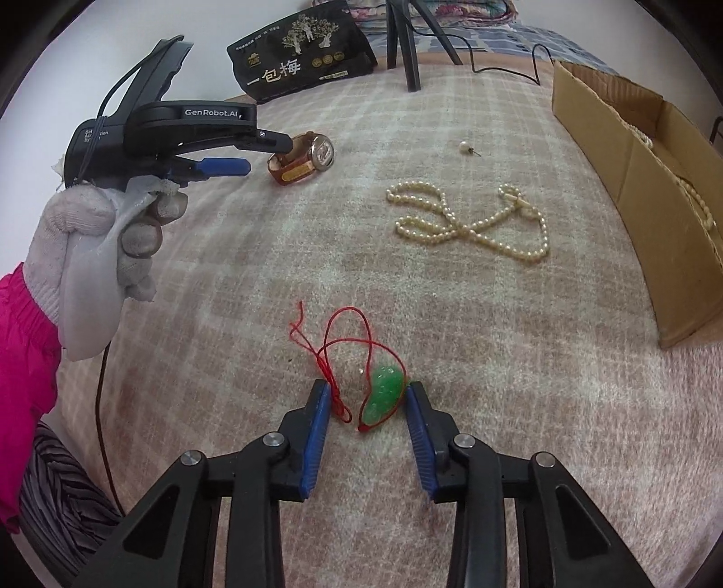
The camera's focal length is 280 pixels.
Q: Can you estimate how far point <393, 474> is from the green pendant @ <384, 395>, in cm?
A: about 3.6 centimetres
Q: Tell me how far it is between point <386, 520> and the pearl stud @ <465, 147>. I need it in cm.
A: about 23.6 centimetres
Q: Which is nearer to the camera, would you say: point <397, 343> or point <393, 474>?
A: point <393, 474>
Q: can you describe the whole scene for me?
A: A checked beige cloth covers the surface, with a green pendant on a red cord between the near gripper's jaws and a string of pearl-like beads further back. A gloved hand in a bright pink sleeve holds another black gripper on the left, next to a shiny reddish-brown ring-shaped item. A black packet sits at the back and an open cardboard box is on the right.
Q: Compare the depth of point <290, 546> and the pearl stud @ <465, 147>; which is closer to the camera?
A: point <290, 546>
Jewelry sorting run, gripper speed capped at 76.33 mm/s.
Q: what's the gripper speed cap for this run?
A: The gripper speed is capped at 76.33 mm/s.
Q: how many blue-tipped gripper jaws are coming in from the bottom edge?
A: Two jaws
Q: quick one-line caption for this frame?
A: A gripper closes around a green pendant on a red cord on a cloth-covered surface, with other jewelry and a second hand-held gripper nearby.
